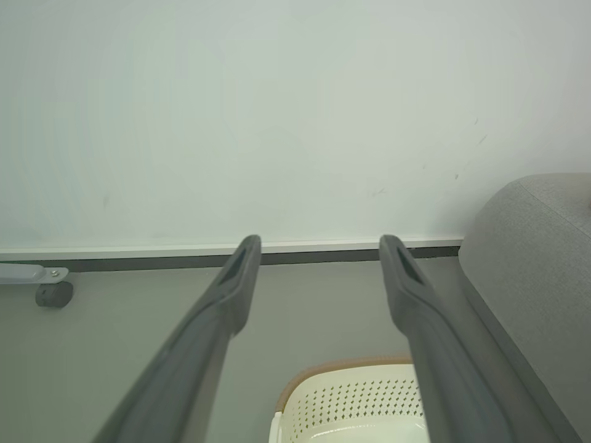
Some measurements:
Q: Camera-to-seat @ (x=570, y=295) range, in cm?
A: 39.1
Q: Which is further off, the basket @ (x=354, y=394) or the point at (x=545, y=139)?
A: point at (x=545, y=139)
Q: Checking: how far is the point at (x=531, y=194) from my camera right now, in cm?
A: 49.3
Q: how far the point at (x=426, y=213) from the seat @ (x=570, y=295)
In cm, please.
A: 35.8
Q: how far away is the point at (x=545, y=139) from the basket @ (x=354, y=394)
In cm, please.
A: 69.4
